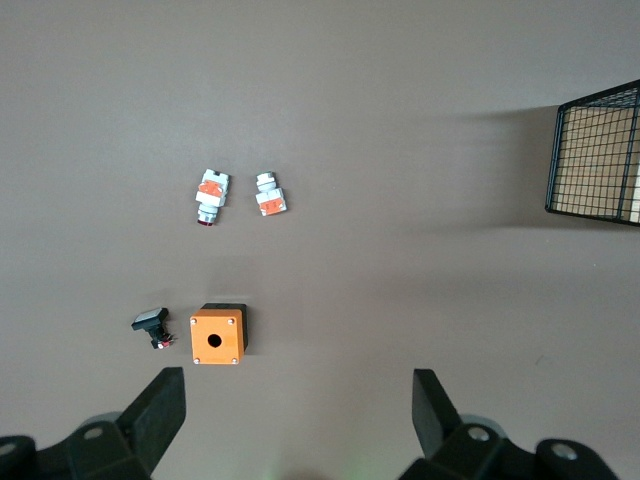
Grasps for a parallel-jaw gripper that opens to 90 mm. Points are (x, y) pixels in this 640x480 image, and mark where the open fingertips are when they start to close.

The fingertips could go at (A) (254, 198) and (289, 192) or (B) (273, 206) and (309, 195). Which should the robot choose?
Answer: A

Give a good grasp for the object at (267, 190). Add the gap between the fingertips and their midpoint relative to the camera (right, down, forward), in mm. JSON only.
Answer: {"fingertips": [[253, 198], [289, 188]], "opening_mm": 59, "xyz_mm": [-81, -79, 602]}

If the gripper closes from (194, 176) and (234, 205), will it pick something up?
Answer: Yes

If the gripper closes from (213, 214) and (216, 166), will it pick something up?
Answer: No

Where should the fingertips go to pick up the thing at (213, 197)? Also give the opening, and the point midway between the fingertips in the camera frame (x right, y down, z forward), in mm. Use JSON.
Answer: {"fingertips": [[195, 192], [231, 203]], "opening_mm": 60, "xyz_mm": [-172, -72, 607]}

